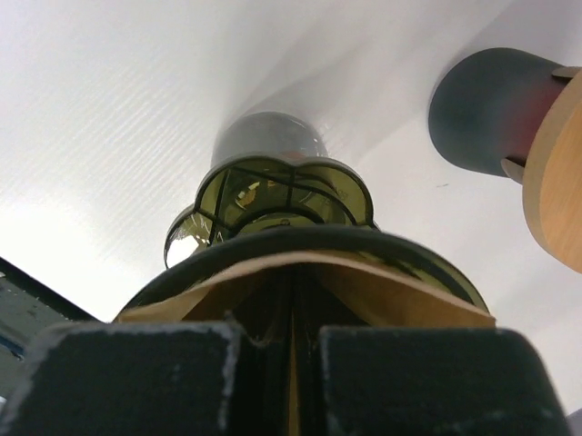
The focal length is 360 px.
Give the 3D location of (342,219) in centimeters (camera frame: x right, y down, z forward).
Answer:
(2.0, 0.0, 14.8)

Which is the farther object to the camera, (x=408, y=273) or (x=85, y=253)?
(x=85, y=253)

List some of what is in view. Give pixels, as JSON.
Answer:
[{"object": "brown paper coffee filter", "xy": [400, 304]}, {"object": "green glass dripper", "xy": [282, 195]}]

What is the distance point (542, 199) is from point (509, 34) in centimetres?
16.7

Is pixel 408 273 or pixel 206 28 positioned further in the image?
pixel 206 28

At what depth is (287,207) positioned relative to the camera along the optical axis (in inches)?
5.70

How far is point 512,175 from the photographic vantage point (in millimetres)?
207

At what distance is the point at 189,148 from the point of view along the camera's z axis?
265 mm

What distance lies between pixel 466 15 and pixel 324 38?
0.334 feet

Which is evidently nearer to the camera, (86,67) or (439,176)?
(86,67)

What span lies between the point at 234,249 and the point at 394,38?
0.233 m

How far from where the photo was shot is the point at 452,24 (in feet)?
0.810

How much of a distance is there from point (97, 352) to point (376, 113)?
0.266 metres

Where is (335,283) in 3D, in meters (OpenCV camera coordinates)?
(0.011, 0.018, 0.100)

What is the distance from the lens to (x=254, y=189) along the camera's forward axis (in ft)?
0.470

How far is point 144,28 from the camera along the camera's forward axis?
0.750 feet

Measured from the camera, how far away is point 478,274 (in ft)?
1.136

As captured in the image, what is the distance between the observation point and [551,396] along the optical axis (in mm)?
30
